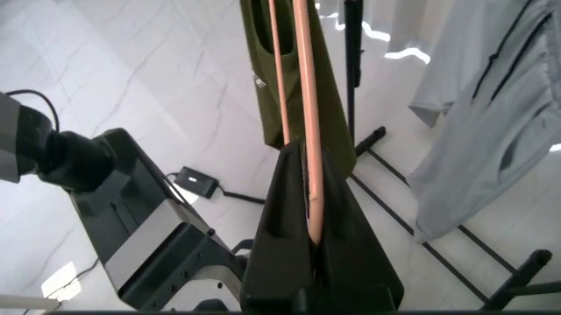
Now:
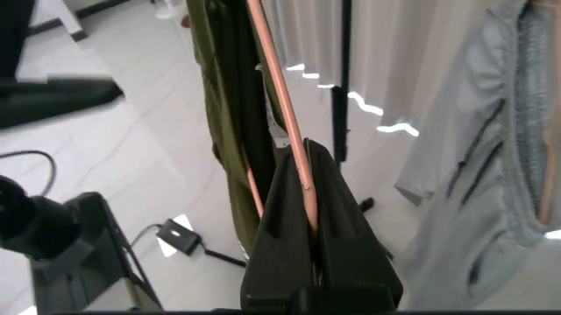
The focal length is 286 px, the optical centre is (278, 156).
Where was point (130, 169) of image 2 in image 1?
[136, 123]
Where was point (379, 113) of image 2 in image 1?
[387, 39]
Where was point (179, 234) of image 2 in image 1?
[196, 180]
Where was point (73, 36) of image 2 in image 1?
out of view
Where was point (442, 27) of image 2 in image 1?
out of view
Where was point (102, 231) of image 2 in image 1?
[136, 162]
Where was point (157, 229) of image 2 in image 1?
[174, 177]
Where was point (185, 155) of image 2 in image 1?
[189, 104]
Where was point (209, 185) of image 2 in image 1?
[217, 131]
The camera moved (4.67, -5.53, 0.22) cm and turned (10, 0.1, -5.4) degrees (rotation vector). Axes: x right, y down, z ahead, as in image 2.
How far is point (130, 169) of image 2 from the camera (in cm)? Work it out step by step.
Match in image 1: (136, 123)
Lens distortion: small
With the camera's turn undone = (136, 123) rotated by (-10, -0.1, 5.4) degrees = (138, 160)
Disparity in y = 160 - 169 = -9 px, too small to triangulate
Depth ≈ 173.6 cm
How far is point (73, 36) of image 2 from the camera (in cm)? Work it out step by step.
Match in image 1: out of view, so can't triangulate
Depth ≈ 318.5 cm
